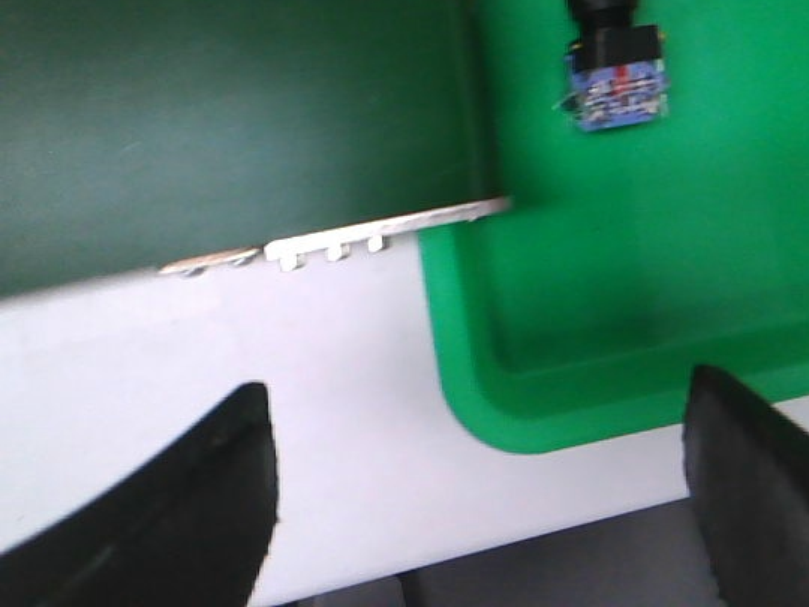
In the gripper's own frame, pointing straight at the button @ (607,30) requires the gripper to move up.
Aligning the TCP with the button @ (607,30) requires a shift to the right.
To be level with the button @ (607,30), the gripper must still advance 0.198 m.
